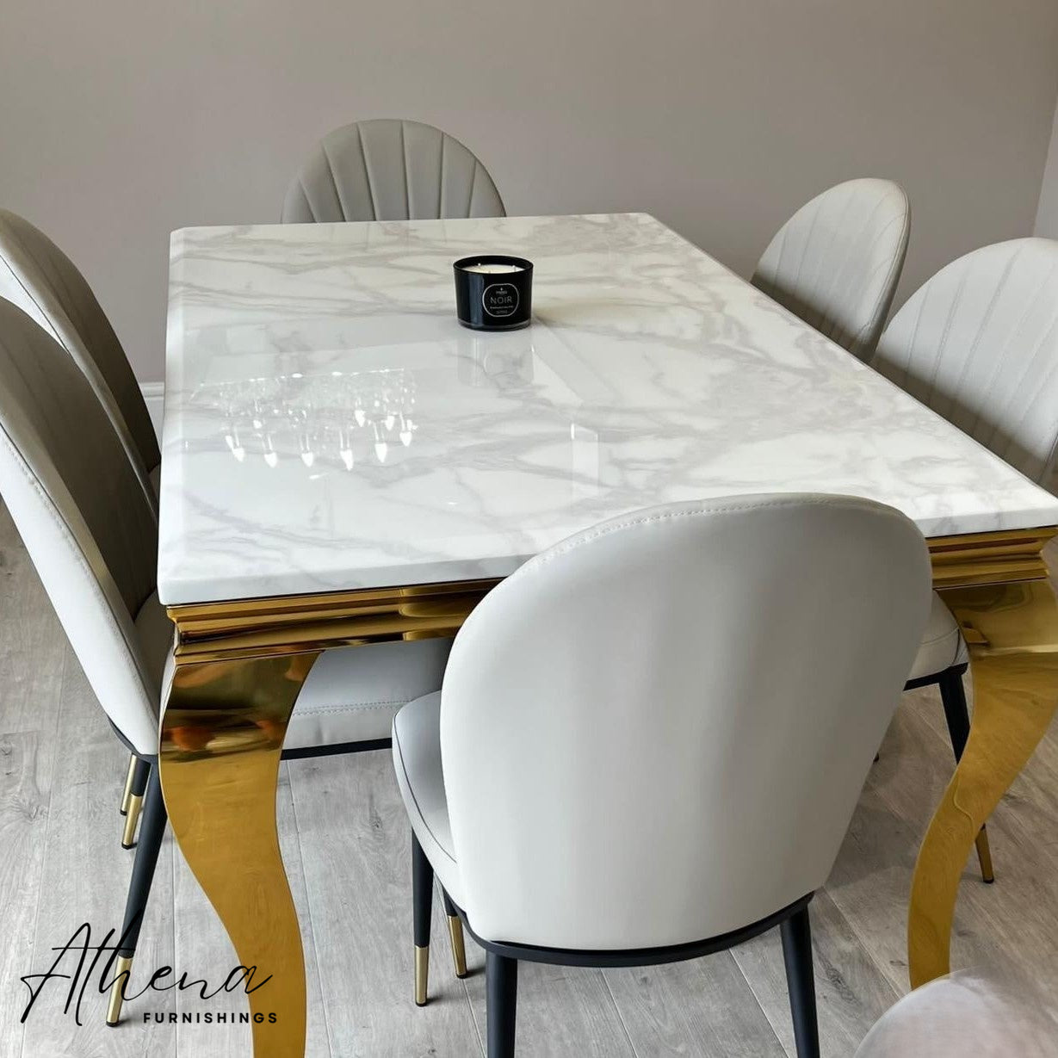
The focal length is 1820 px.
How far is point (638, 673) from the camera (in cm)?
175.1
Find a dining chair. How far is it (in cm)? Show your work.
Location: (391, 176)
Edge pixels: (295, 178), (488, 176)
Size in pixels = sqrt((488 - 295)^2 + (178 - 176)^2) = 193 px
Actual size: about 37.1 cm
Distance = focal length * actual size / size in pixels = 1820 * 37.1 / 193 = 349.9 cm
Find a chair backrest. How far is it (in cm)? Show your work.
Location: (677, 719)
Edge pixels: (466, 905), (901, 516)
Size in pixels = sqrt((901 - 466)^2 + (905 - 516)^2) = 584 px
Actual size: about 57.7 cm
Distance = focal length * actual size / size in pixels = 1820 * 57.7 / 584 = 179.8 cm
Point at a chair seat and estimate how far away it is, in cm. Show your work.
Location: (331, 683)
Edge pixels: (144, 656), (434, 689)
Size in pixels = sqrt((434 - 144)^2 + (689 - 656)^2) = 292 px
Actual size: about 35.7 cm
Distance = focal length * actual size / size in pixels = 1820 * 35.7 / 292 = 222.5 cm
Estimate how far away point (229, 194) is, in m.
4.014
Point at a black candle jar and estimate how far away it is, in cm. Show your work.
Location: (493, 292)
Edge pixels: (452, 268), (531, 311)
Size in pixels = sqrt((531 - 452)^2 + (311 - 268)^2) = 90 px
Actual size: about 12.7 cm
Distance = focal length * actual size / size in pixels = 1820 * 12.7 / 90 = 256.8 cm
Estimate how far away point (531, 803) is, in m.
1.836
